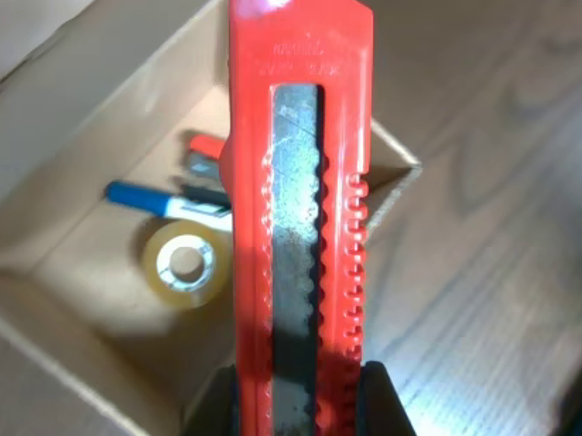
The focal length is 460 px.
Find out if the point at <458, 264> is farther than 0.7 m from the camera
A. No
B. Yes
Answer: A.
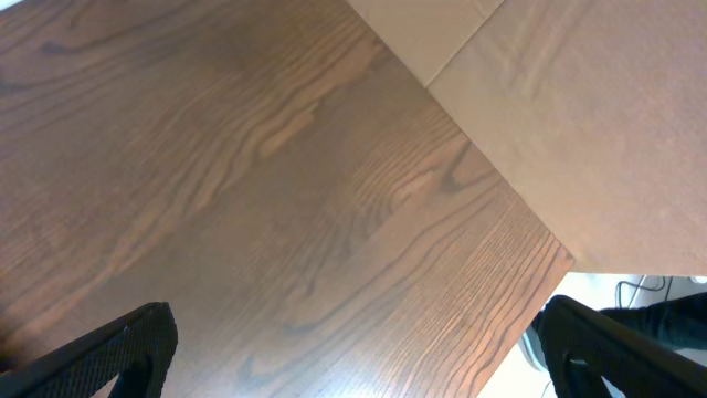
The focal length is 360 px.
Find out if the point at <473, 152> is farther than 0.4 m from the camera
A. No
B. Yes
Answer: B.
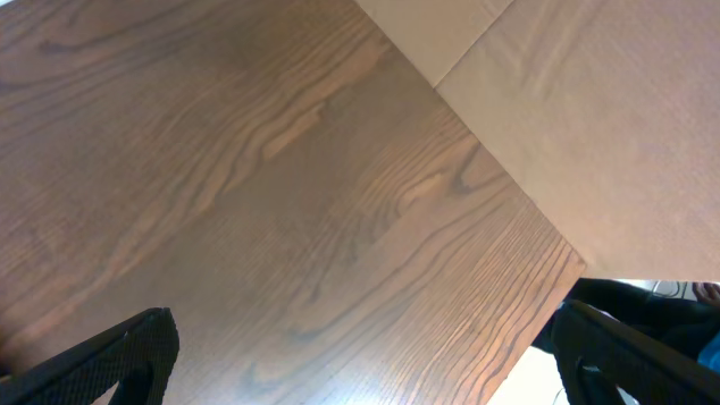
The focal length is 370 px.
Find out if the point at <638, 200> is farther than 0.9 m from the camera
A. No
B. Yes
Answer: A.
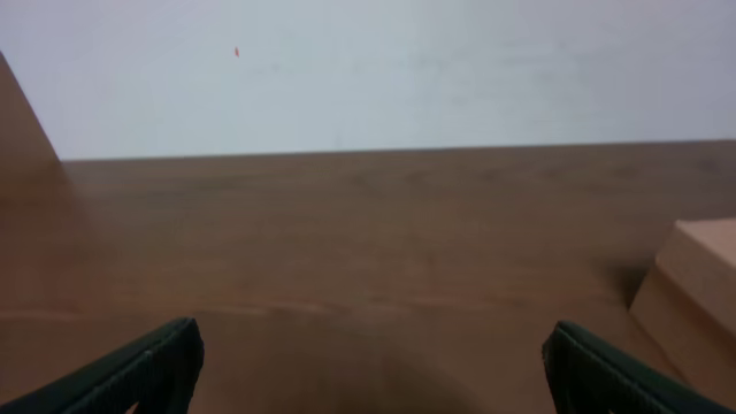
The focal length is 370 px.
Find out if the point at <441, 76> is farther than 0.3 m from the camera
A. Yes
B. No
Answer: A.
